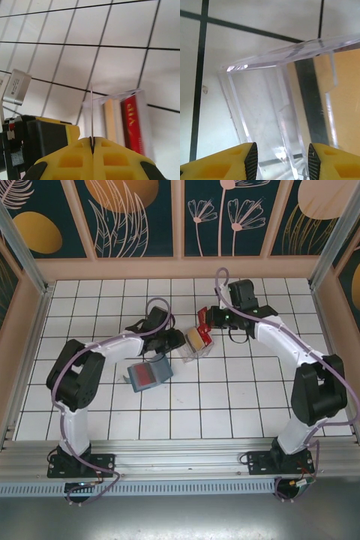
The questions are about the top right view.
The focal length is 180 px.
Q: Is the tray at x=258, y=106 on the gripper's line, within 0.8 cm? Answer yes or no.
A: No.
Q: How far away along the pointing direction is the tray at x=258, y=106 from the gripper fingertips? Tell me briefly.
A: The gripper's remaining advance to be level with the tray at x=258, y=106 is 4.7 cm.
